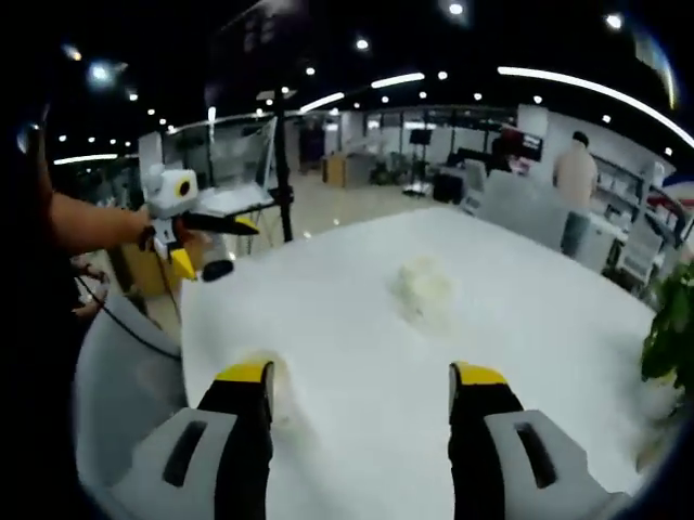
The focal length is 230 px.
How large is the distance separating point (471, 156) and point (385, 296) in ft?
15.891

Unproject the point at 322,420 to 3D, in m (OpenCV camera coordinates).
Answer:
(-0.045, 0.201, 0.241)

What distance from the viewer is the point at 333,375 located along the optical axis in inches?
12.14

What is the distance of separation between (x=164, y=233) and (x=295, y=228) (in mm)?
3018

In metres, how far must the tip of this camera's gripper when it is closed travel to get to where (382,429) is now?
0.185

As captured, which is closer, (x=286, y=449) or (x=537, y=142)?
(x=286, y=449)

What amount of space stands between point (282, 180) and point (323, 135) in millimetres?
5500

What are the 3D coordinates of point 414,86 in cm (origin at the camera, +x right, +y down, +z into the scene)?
(140.5, -438.1, 430.8)

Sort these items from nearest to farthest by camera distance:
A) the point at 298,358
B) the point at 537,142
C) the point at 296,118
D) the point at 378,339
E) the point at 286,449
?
the point at 286,449 → the point at 298,358 → the point at 378,339 → the point at 537,142 → the point at 296,118

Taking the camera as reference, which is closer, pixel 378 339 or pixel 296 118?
pixel 378 339

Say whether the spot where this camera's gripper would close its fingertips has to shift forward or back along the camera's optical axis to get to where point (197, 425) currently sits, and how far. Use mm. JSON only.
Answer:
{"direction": "back", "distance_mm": 79}

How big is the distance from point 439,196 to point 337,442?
4.720 metres

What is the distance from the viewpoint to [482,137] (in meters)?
4.282

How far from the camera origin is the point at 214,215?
1.080 ft

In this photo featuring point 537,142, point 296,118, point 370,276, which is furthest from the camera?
point 296,118

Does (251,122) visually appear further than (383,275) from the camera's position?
Yes

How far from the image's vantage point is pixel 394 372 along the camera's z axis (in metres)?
0.314

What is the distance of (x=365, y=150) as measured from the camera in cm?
543.1

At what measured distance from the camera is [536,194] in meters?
0.764

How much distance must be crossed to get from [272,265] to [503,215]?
0.993 meters

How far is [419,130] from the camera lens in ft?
13.300

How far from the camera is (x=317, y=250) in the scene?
66.7 centimetres

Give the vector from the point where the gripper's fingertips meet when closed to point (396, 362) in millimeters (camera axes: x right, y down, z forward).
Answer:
(48, 98, 202)

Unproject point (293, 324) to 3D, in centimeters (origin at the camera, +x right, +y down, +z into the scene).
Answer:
(-11.8, 11.2, 40.0)

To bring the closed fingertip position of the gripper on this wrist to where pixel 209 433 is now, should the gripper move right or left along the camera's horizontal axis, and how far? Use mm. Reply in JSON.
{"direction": "left", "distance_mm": 59}

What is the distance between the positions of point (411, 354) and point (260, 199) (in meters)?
0.576

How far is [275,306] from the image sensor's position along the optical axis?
0.444 m
